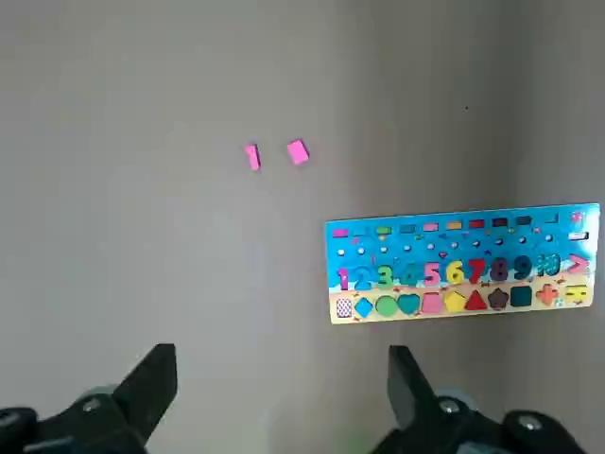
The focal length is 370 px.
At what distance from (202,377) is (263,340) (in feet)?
0.439

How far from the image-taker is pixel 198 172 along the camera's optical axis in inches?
23.08

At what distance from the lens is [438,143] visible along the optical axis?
1.876 feet

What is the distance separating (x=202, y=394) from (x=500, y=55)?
0.749 meters

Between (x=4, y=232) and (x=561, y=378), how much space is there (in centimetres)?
99.5

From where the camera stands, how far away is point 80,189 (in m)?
0.594

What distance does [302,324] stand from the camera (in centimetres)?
63.5

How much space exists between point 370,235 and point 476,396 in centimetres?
36.0

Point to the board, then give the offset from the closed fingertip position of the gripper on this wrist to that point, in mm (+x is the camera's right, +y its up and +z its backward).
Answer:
(463, 264), offset (273, -3, -450)

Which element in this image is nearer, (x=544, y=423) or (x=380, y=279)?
(x=544, y=423)

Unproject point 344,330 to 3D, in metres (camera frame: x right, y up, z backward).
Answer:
(0.070, -0.170, -0.635)

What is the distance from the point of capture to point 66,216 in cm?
60.3

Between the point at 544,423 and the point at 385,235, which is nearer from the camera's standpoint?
the point at 544,423

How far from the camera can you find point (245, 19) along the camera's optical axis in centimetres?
54.0

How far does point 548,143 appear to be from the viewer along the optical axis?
0.568 metres

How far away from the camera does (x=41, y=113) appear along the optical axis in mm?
570

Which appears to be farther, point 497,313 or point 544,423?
point 497,313

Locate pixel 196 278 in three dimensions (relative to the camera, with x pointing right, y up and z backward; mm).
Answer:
(-183, -78, -621)
